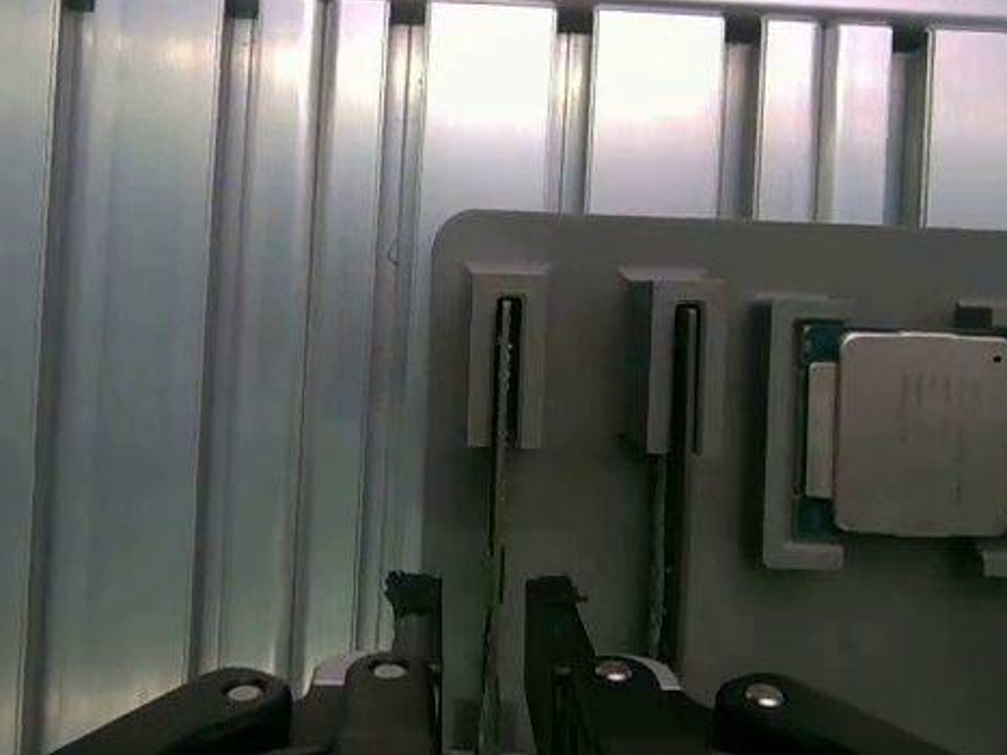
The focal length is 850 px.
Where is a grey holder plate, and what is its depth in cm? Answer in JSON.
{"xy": [988, 643], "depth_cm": 19.0}
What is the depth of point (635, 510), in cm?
19.1
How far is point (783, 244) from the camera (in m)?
0.194
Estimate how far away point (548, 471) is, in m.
0.191
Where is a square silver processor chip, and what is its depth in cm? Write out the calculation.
Location: (926, 400)
Edge pixels: (921, 537), (930, 332)
Apparent size = sqrt((930 - 921)^2 + (537 - 332)^2) = 205 px
Actual size ≈ 4.3 cm
Distance = focal length * actual size / apparent size = 850 * 4.3 / 205 = 17.8 cm
